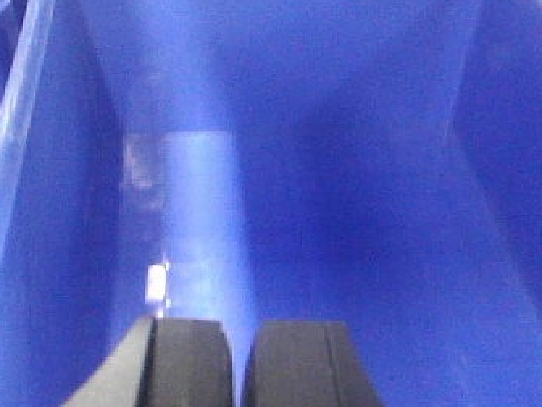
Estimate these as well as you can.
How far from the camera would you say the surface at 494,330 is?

0.533 metres

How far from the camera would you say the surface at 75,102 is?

0.547 metres

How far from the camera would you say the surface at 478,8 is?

0.628 metres

